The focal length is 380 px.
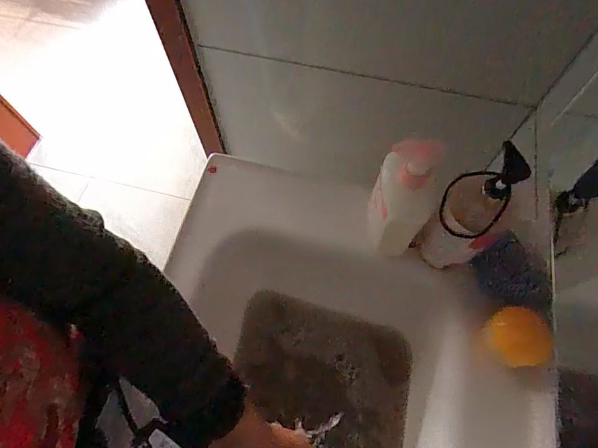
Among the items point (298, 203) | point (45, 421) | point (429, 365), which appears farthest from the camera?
point (298, 203)

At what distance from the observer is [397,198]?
0.430 metres

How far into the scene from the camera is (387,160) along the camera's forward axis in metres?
0.415

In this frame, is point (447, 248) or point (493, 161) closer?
point (493, 161)

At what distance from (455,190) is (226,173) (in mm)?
355

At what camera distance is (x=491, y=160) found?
1.168ft

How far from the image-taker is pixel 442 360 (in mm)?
515

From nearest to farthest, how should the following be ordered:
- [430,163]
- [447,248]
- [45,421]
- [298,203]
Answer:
[45,421] → [430,163] → [447,248] → [298,203]

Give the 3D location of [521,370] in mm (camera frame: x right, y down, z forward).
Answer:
(270, 178, 457)

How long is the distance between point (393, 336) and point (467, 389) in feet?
0.371

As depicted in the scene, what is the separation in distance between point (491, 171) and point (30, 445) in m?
0.413

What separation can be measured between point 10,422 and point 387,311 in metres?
0.454

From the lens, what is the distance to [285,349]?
57.4 centimetres

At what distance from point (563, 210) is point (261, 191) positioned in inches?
15.95

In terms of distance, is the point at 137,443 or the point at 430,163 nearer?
the point at 137,443

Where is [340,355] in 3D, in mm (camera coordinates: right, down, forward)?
(61, 194, 556)

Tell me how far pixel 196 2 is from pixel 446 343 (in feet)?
2.274

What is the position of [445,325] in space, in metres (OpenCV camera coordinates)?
(0.201, 0.139, 0.516)

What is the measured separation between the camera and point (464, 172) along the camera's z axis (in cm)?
37.8

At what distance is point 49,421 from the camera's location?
24.0cm

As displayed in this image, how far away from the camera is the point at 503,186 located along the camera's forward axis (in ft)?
1.162

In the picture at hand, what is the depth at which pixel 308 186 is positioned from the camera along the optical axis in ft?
1.905
